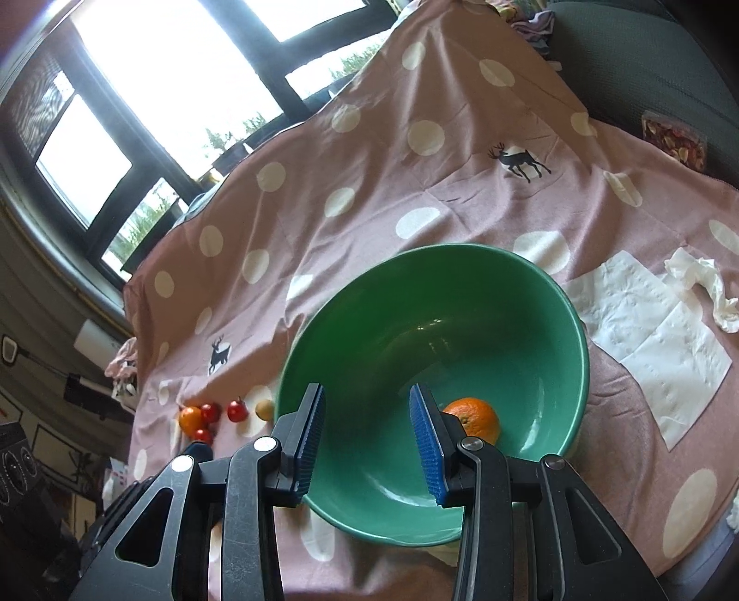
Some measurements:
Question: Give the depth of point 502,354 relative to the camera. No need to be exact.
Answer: 202mm

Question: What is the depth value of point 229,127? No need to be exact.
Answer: 946mm

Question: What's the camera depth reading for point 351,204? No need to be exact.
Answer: 465mm

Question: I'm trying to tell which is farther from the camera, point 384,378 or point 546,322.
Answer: point 384,378

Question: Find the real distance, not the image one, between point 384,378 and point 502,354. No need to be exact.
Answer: 102mm

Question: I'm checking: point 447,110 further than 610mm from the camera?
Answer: no

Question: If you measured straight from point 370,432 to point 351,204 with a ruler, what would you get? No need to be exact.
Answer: 379mm

